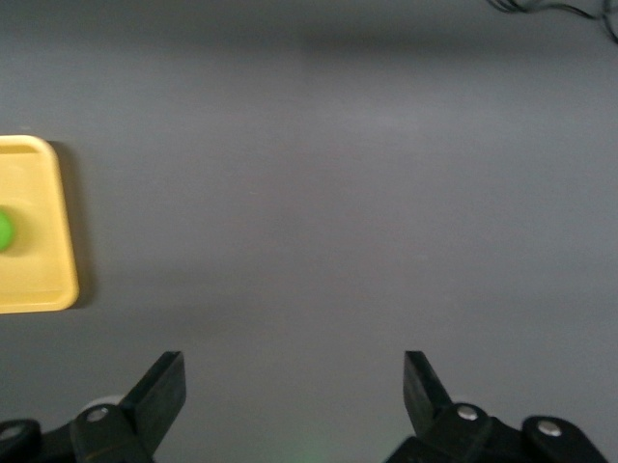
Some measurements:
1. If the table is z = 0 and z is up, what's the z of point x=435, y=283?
about 0.0 cm
